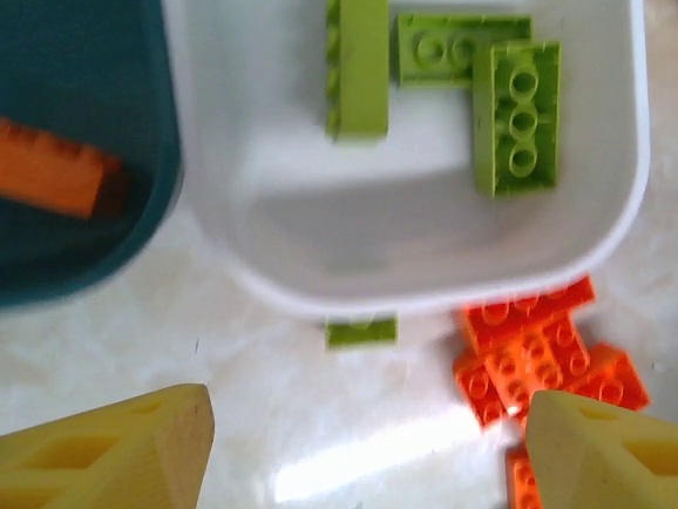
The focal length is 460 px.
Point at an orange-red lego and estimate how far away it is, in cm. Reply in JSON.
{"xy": [51, 172], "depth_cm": 16.6}
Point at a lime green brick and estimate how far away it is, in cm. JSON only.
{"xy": [358, 2], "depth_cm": 17.9}
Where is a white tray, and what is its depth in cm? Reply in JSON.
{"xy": [332, 231], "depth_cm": 21.6}
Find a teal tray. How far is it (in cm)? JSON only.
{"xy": [85, 62], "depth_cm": 19.3}
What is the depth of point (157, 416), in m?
0.075
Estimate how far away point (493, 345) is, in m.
0.211
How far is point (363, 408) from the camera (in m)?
0.226
